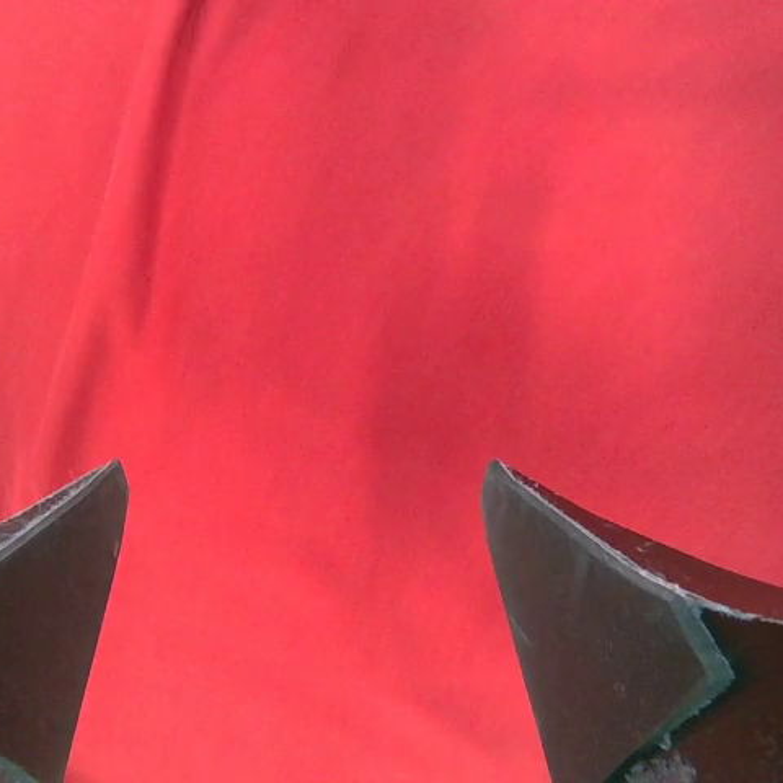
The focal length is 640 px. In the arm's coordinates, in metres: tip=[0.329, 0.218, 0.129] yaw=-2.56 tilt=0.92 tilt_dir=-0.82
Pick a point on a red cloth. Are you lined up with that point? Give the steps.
Red cloth: pixel (304, 260)
Going straight down, the gripper lands at: (366, 453)
Gap right in the image ~ -0.025 m
Gap up in the image ~ 0.080 m
Image right, in the arm's axes = (cos(yaw), sin(yaw)) = (cos(-2.56), sin(-2.56)) = (-0.836, -0.549)
Image up, in the arm's axes = (-sin(yaw), cos(yaw)) = (0.549, -0.836)
Move = gap right * image right + gap up * image up = -0.025 * (-0.836, -0.549) + 0.080 * (0.549, -0.836) = (0.065, -0.053) m
Target = tip + move = (0.329, 0.218) + (0.065, -0.053) = (0.394, 0.165) m
Length of the move = sqrt(0.065**2 + (-0.053)**2) = 0.084 m
Lined up (within 0.02 m)? 0.084 >= 0.02, so no
